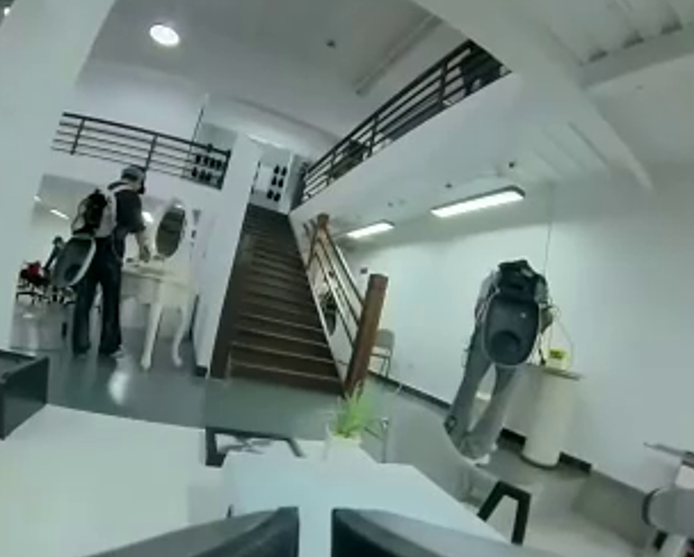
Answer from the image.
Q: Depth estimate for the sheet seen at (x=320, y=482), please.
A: about 33 cm
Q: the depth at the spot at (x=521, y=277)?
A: about 208 cm
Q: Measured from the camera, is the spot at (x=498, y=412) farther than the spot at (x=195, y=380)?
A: no
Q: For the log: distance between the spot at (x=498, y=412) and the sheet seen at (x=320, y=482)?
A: about 212 cm
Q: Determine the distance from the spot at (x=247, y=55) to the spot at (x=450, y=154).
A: about 531 cm
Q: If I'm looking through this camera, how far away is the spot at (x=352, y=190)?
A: about 489 cm
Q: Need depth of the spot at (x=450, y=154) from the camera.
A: about 335 cm
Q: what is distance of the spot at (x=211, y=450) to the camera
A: about 43 cm
